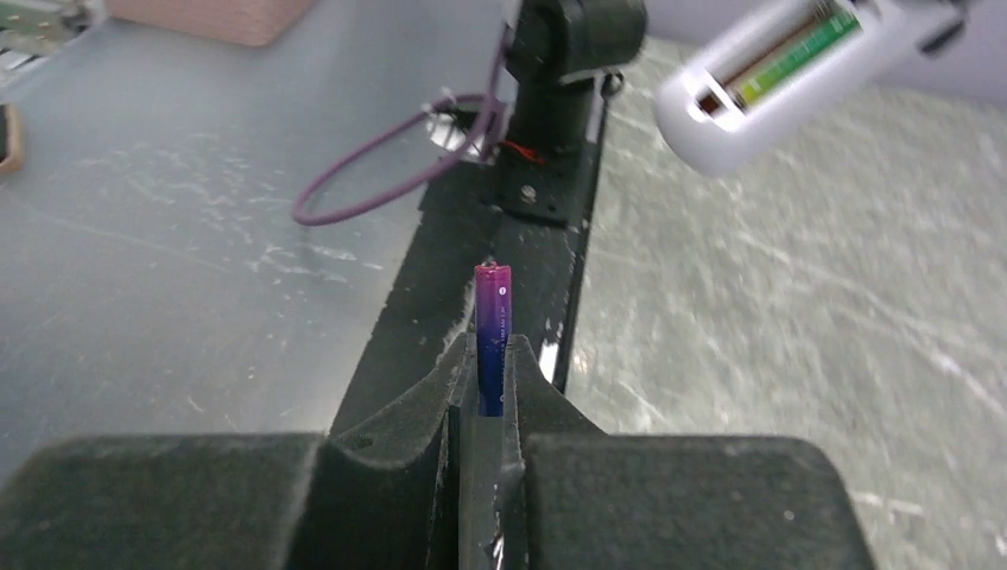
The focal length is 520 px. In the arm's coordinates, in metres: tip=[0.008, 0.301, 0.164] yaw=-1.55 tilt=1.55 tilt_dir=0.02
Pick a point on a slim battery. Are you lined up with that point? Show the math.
Slim battery: at (493, 322)
Going straight down, the gripper lands at: (492, 347)
Gap right in the image ≈ 0.000 m
Gap up in the image ≈ 0.001 m
Image right, in the arm's axes = (cos(yaw), sin(yaw)) = (cos(-1.55), sin(-1.55)) = (0.021, -1.000)
Image up, in the arm's axes = (-sin(yaw), cos(yaw)) = (1.000, 0.021)
Move = gap right × image right + gap up × image up = 0.000 × (0.021, -1.000) + 0.001 × (1.000, 0.021) = (0.001, 0.000) m
New position = tip + move = (0.008, 0.301) + (0.001, 0.000) = (0.009, 0.301) m
Distance to move = √(0.001² + 0.000²) = 0.001 m
Lined up (within 0.02 m)? 0.001 < 0.02, so yes
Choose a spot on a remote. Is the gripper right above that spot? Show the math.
Remote: at (778, 61)
Going straight down, the gripper lands at: (492, 347)
Gap right in the image ≈ 0.096 m
Gap up in the image ≈ 0.097 m
Image right, in the arm's axes = (cos(yaw), sin(yaw)) = (cos(-1.55), sin(-1.55)) = (0.021, -1.000)
Image up, in the arm's axes = (-sin(yaw), cos(yaw)) = (1.000, 0.021)
Move = gap right × image right + gap up × image up = 0.096 × (0.021, -1.000) + 0.097 × (1.000, 0.021) = (0.099, -0.094) m
New position = tip + move = (0.008, 0.301) + (0.099, -0.094) = (0.107, 0.207) m
Distance to move = √(0.099² + (-0.094)²) = 0.137 m
Lined up (within 0.02 m)? 0.137 ≥ 0.02, so no
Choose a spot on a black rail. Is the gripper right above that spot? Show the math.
Black rail: at (405, 309)
Going straight down, the gripper lands at: (492, 347)
Gap right in the image ≈ -0.049 m
Gap up in the image ≈ 0.118 m
Image right, in the arm's axes = (cos(yaw), sin(yaw)) = (cos(-1.55), sin(-1.55)) = (0.021, -1.000)
Image up, in the arm's axes = (-sin(yaw), cos(yaw)) = (1.000, 0.021)
Move = gap right × image right + gap up × image up = -0.049 × (0.021, -1.000) + 0.118 × (1.000, 0.021) = (0.117, 0.051) m
New position = tip + move = (0.008, 0.301) + (0.117, 0.051) = (0.125, 0.352) m
Distance to move = √(0.117² + 0.051²) = 0.128 m
Lined up (within 0.02 m)? 0.128 ≥ 0.02, so no
